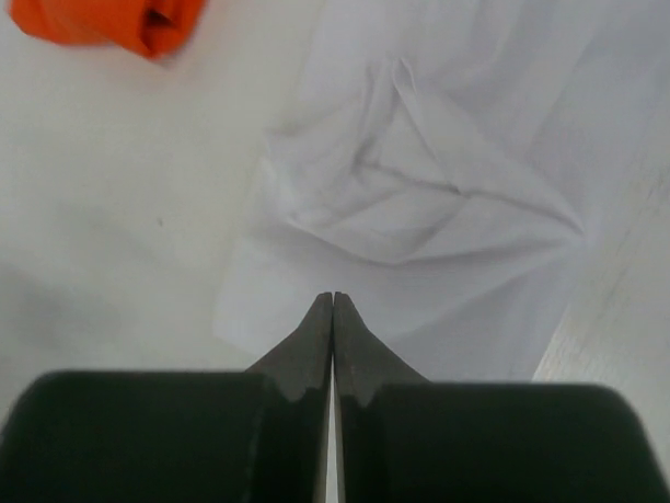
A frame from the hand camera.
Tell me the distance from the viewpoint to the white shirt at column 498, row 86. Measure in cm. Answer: 27.8 cm
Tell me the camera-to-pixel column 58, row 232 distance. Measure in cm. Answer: 36.8 cm
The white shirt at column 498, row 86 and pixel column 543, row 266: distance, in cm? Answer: 12.0 cm
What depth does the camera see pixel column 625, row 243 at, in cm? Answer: 25.2 cm
